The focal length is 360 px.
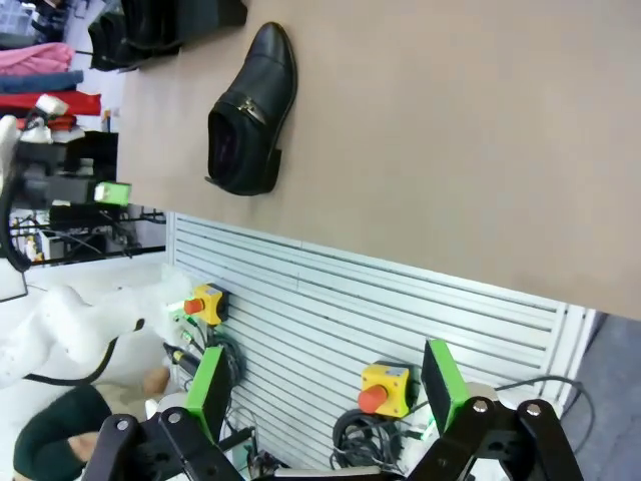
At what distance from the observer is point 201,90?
642 millimetres

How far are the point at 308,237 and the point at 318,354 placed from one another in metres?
0.303

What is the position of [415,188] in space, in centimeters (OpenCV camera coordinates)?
(11.1, -6.9, 41.6)

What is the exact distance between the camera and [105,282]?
1019 millimetres

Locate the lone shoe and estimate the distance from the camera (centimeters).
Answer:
[252, 109], 46.7 centimeters

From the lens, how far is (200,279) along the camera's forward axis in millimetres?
941

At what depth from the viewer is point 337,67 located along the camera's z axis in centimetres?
45.7

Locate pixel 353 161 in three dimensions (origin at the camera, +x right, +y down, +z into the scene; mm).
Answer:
(41, -111, 461)

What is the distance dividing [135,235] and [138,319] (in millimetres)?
2489

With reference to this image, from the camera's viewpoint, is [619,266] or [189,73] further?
[189,73]

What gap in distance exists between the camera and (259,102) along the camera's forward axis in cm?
47.1

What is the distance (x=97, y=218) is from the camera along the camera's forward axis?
2804 millimetres

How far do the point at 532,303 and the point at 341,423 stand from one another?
1.392ft

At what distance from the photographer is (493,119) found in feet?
1.143

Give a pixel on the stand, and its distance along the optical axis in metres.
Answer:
(150, 25), 0.542 metres

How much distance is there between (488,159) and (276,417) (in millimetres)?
753

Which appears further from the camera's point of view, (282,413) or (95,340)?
(282,413)

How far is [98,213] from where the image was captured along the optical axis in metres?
2.805

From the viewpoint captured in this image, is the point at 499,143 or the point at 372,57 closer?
the point at 499,143
